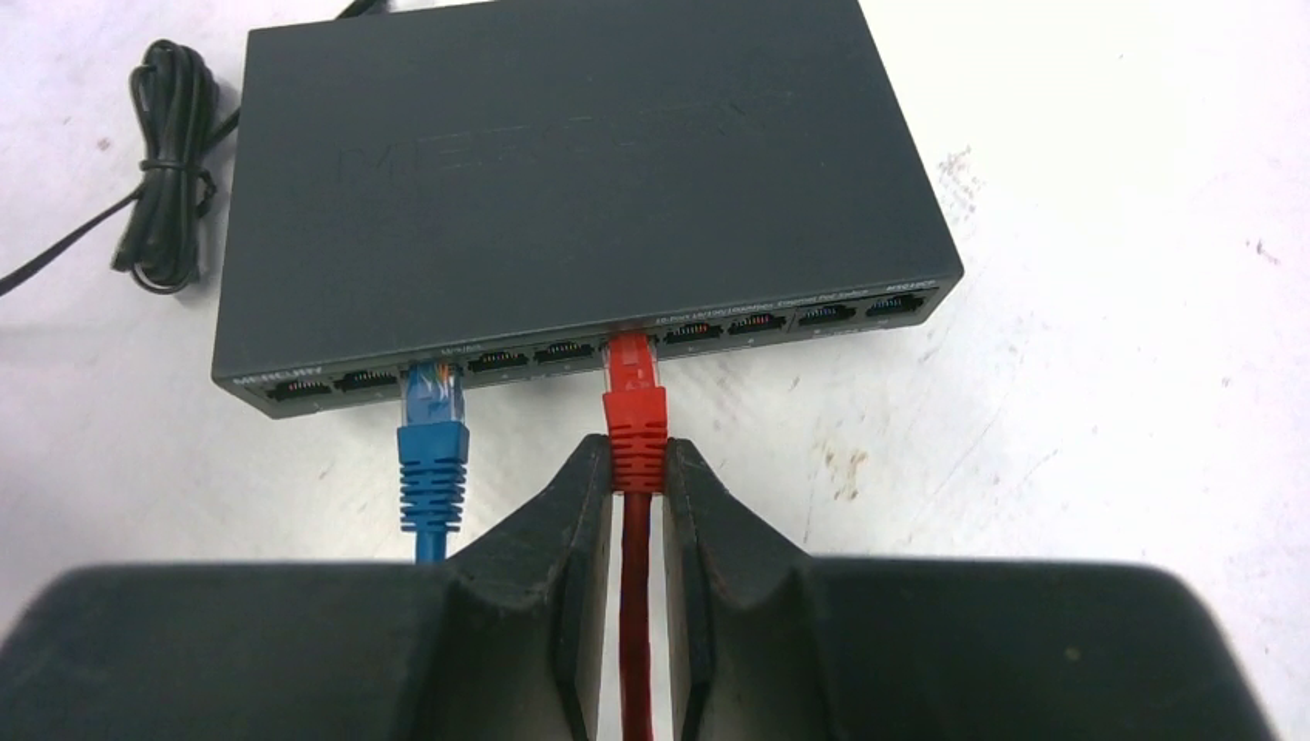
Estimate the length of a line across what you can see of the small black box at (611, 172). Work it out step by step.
Physical span ~ 15.2 cm
Edge pixels: (231, 229), (908, 129)
Apparent span = sqrt((908 - 231)**2 + (229 - 129)**2) = 684 px
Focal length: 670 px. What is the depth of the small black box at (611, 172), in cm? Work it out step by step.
Depth = focal length * physical span / apparent span = 670 * 15.2 / 684 = 14.9 cm
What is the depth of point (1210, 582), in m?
0.210
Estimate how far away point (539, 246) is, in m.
0.142
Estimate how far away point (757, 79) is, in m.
0.157
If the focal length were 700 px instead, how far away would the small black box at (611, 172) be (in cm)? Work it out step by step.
Depth = focal length * physical span / apparent span = 700 * 15.2 / 684 = 15.6 cm
